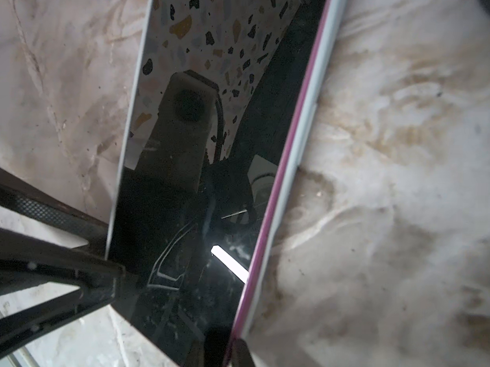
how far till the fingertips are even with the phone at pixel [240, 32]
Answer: The remaining forward travel before the fingers are even with the phone at pixel [240, 32] is 4.6 centimeters.
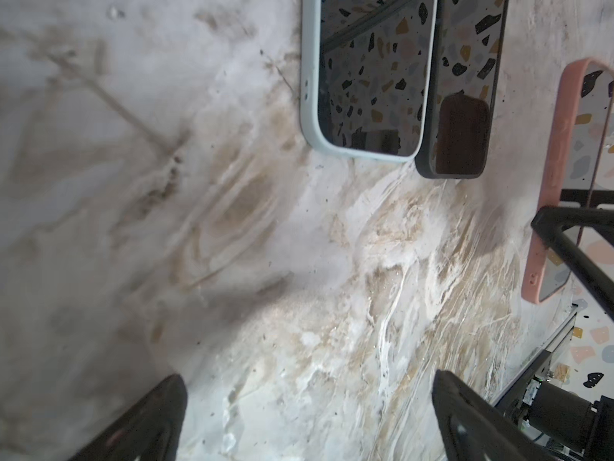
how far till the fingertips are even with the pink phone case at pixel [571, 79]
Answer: The remaining forward travel before the fingers are even with the pink phone case at pixel [571, 79] is 11.1 centimeters.
